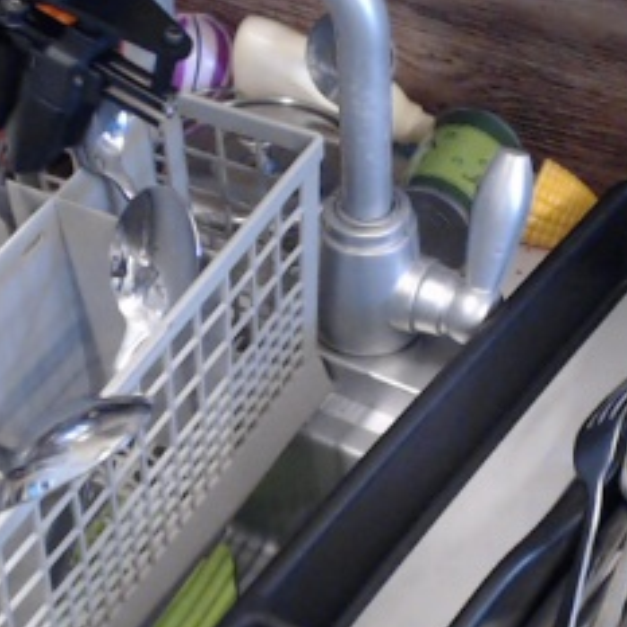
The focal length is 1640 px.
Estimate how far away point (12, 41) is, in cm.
50.0
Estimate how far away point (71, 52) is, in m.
0.483
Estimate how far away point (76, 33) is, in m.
0.485
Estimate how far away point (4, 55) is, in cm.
51.5
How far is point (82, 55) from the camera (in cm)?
48.3
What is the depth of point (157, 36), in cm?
47.5
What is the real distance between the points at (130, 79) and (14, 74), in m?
0.061
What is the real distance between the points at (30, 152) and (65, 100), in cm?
2.7
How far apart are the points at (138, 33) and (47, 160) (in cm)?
6.0
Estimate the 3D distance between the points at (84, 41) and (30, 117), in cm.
3.2
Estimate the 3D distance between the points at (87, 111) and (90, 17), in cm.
5.1
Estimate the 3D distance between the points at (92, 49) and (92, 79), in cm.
1.0
